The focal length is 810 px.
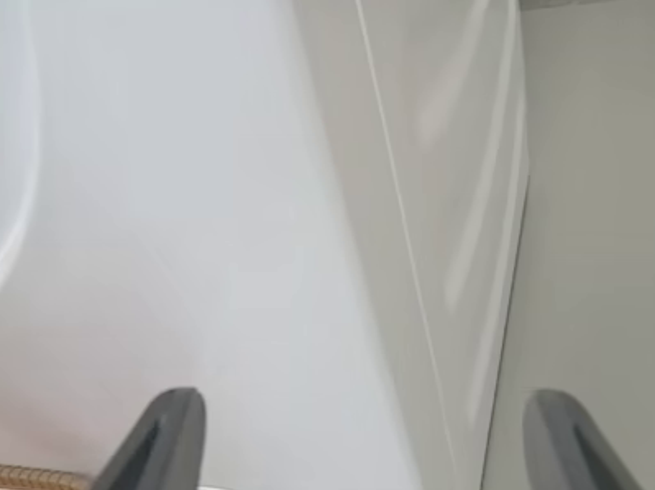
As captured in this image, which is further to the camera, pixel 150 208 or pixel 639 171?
pixel 639 171

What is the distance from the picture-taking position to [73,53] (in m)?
0.219

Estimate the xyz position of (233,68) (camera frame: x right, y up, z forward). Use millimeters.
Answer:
(-24, 45, 208)

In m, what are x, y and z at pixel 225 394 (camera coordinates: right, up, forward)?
(-0.040, -0.058, 0.309)

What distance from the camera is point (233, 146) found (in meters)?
0.226

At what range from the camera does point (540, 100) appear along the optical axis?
738 mm

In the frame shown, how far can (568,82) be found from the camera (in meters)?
0.749

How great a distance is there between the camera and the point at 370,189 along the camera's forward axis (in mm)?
253

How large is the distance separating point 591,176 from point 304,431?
1.374ft

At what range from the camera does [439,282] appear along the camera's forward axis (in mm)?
341

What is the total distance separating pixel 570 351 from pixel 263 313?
1.006ft

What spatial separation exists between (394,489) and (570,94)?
51.4cm

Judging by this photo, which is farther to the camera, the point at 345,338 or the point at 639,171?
the point at 639,171

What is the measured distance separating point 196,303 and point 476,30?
0.705 ft

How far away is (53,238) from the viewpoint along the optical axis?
0.896ft

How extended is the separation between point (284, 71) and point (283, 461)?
186 millimetres

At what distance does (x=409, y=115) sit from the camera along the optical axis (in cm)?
29.0

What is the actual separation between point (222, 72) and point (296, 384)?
0.419ft

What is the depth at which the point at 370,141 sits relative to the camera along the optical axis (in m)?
0.252

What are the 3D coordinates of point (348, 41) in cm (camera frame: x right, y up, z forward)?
(0.6, 5.8, 23.3)
